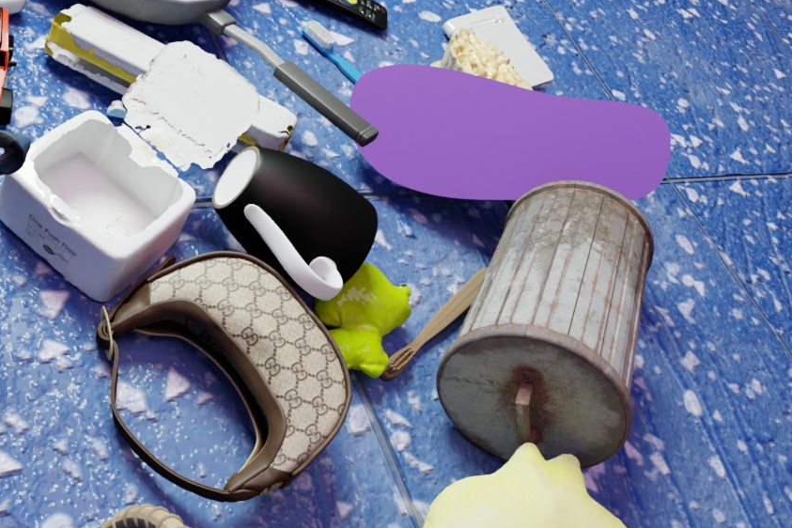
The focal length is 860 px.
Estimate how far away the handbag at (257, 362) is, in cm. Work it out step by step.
Opposite edges: (141, 279), (293, 478)
True size across the view: about 16.0 cm
Apparent size = sqrt((293 - 141)^2 + (478 - 279)^2) = 250 px
Depth = focal length * true size / apparent size = 860 * 16.0 / 250 = 55.0 cm
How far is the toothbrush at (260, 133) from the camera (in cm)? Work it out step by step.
Opposite edges: (109, 117), (293, 113)
True size across the view: about 14.9 cm
Apparent size = sqrt((293 - 109)^2 + (117 - 113)^2) = 184 px
Depth = focal length * true size / apparent size = 860 * 14.9 / 184 = 69.6 cm
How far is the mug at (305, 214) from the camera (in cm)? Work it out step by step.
Opposite edges: (226, 166), (363, 262)
True size across the view: about 11.7 cm
Apparent size = sqrt((363 - 226)^2 + (262 - 166)^2) = 167 px
Depth = focal length * true size / apparent size = 860 * 11.7 / 167 = 60.3 cm
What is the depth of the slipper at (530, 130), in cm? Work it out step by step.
Opposite edges: (351, 106), (668, 167)
True size across the view: about 28.5 cm
Apparent size = sqrt((668 - 351)^2 + (167 - 106)^2) = 323 px
Depth = focal length * true size / apparent size = 860 * 28.5 / 323 = 75.9 cm
